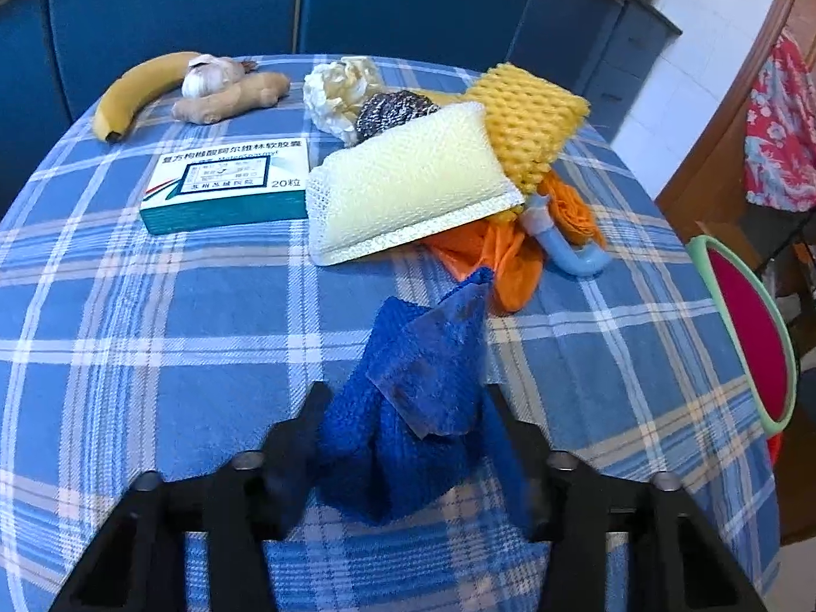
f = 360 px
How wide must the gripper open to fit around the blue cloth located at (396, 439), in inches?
1.6 inches.

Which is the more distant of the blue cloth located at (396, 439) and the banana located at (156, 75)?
The banana.

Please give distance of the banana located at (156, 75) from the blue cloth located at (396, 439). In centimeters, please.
34.5 centimeters.

